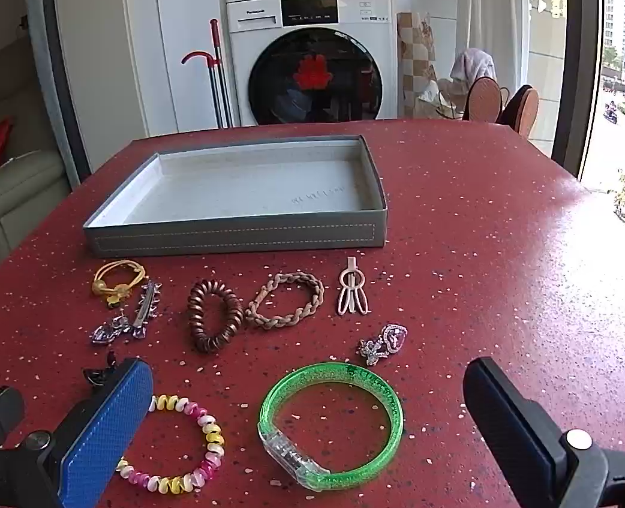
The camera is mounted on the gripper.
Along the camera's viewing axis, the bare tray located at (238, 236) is 31.6 cm out.
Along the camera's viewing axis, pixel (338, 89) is 126.6 cm out.
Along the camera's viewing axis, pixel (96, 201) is 46.1 cm out.
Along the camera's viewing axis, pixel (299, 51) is 118.3 cm out.
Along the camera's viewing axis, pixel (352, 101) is 129.4 cm out.
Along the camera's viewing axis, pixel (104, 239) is 32.0 cm out.
